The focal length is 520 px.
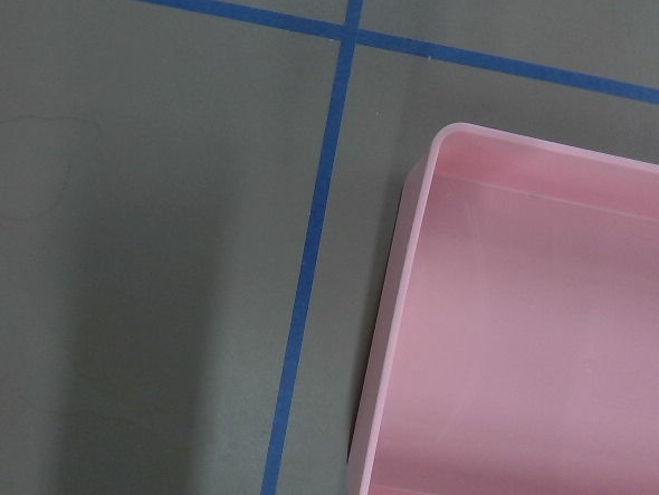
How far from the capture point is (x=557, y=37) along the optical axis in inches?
14.29

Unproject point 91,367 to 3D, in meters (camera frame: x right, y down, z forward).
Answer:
(-0.163, 0.082, 0.351)

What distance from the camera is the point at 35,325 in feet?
1.140

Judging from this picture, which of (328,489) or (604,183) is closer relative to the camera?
(604,183)

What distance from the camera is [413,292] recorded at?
1.181 ft

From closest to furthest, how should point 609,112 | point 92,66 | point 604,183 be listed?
point 604,183, point 92,66, point 609,112

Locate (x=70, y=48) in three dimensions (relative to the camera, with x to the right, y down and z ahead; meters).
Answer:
(-0.172, -0.132, 0.342)

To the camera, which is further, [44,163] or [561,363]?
[561,363]

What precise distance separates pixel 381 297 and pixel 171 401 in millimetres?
162

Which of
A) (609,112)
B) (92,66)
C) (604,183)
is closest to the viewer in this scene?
(604,183)

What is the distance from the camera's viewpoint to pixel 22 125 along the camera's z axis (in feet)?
1.121

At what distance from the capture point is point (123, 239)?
0.349 m

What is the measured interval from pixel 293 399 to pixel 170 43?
257 mm

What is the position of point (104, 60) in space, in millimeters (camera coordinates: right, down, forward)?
(-150, -125, 344)

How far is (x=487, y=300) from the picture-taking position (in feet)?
1.193

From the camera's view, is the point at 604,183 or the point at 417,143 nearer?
the point at 604,183

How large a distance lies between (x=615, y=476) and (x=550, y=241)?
177mm

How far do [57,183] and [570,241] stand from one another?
0.355 metres

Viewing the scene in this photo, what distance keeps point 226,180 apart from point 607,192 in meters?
0.248

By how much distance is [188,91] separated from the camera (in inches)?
13.70

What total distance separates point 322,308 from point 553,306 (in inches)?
6.43

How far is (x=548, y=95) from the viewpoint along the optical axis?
364mm

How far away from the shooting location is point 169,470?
0.357 m
